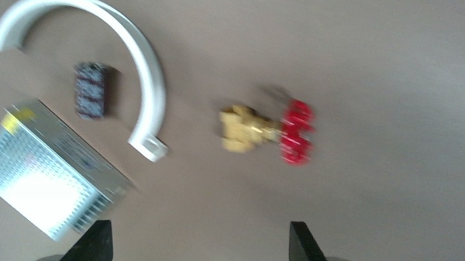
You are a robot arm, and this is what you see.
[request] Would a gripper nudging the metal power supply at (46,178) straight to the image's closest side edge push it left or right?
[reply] Left
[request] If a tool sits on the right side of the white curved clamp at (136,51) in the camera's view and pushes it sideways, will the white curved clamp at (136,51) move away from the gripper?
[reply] Yes
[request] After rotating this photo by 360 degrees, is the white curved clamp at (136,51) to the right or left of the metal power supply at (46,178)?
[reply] Right
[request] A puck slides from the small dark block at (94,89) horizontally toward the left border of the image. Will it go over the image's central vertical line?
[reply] No
